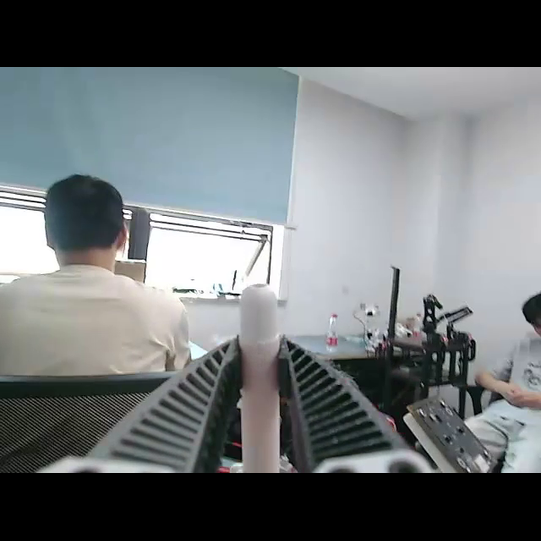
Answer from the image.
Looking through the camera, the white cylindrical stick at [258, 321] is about 0.13 metres away.
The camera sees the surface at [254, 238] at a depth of 2.59 metres.
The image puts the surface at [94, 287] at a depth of 0.80 metres.
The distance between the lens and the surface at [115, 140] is 2.07 metres.
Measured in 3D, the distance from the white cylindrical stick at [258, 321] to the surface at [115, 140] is 2.23 metres.
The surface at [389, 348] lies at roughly 2.13 metres from the camera.
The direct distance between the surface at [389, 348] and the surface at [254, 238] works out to 1.11 metres.
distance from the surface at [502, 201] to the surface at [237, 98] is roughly 1.89 metres
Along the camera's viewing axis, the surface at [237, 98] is 2.37 metres out.
